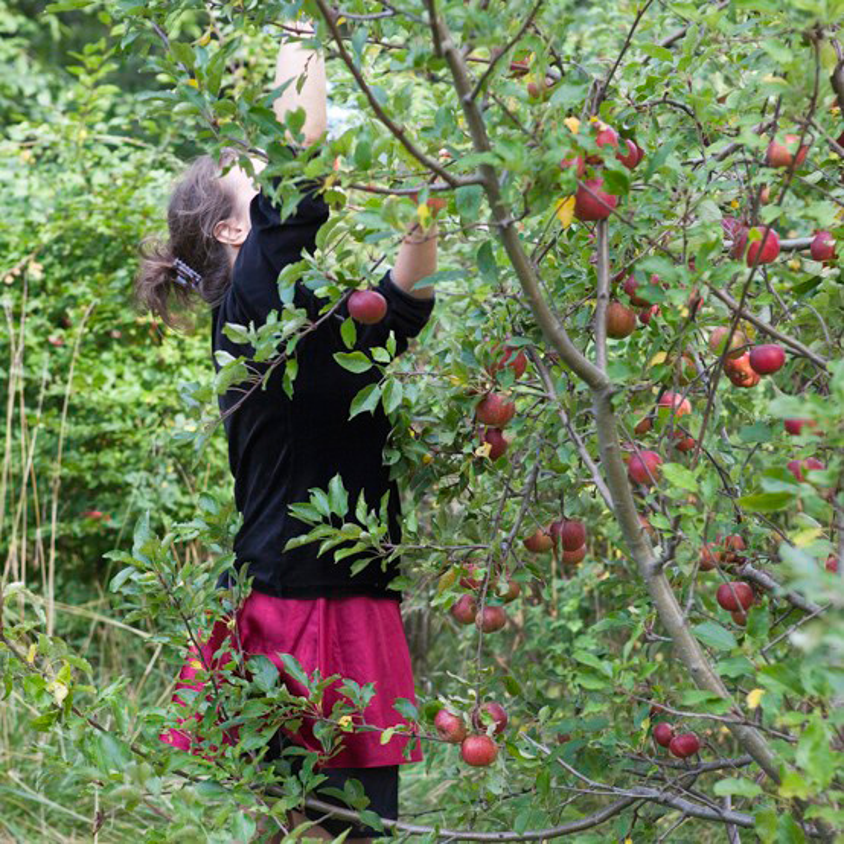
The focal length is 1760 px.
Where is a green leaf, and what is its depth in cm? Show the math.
Pixel: (765, 501)
Endpoints: (736, 503), (792, 500)
Apparent size = √((792 - 736)² + (503 - 500)²) = 56 px
Real size ≈ 7.0 cm
Distance from the camera = focal length × real size / apparent size = 1760 × 7.0 / 56 = 220.0 cm
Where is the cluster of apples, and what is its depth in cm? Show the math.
Pixel: (498, 402)
Endpoints: (489, 457), (511, 346)
Apparent size = √((511 - 489)² + (457 - 346)²) = 113 px
Real size ≈ 18.7 cm
Distance from the camera = focal length × real size / apparent size = 1760 × 18.7 / 113 = 291.3 cm
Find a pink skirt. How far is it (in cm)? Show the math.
Pixel: (331, 652)
Endpoints: (212, 634), (413, 692)
Apparent size = √((413 - 212)² + (692 - 634)²) = 209 px
Real size ≈ 36.6 cm
Distance from the camera = focal length × real size / apparent size = 1760 × 36.6 / 209 = 308.2 cm
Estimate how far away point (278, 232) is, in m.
2.807
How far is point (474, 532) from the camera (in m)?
3.104
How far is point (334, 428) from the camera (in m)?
3.049
